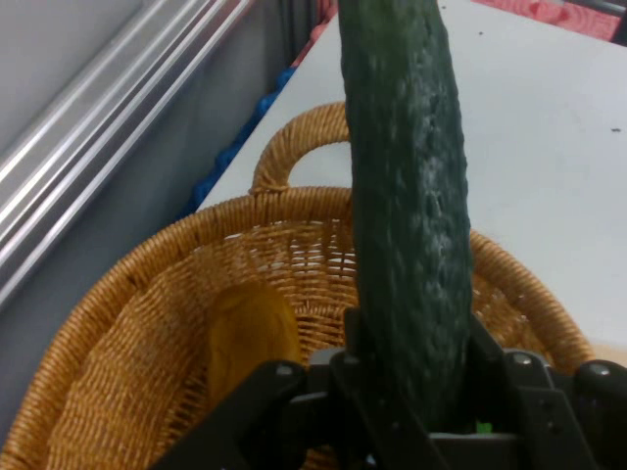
Say the depth of the spot at (24, 275).
[A] 50.8 cm
[B] 32.2 cm
[C] 125.7 cm
[D] 79.9 cm
A
Say the depth of the cucumber at (407, 216).
[A] 13.5 cm
[B] 7.1 cm
[C] 3.7 cm
[D] 25.7 cm
A
Say the depth of the spot at (234, 139).
[A] 86.5 cm
[B] 50.6 cm
A
Say the depth of the spot at (506, 177).
[A] 42.7 cm
[B] 73.7 cm
A
Say the depth of the spot at (445, 408).
[A] 5.1 cm
[B] 8.6 cm
[C] 14.3 cm
C
Say the depth of the spot at (68, 268).
[A] 61.5 cm
[B] 122.6 cm
[C] 30.9 cm
[D] 15.5 cm
A
From where this photo was taken, how far away is the spot at (298, 19)?
[A] 84.7 cm
[B] 119.7 cm
[C] 169.2 cm
[D] 60.0 cm
A
how far away is the spot at (388, 236) from the camera in this shot
[A] 13.7 cm
[B] 6.5 cm
[C] 28.9 cm
A
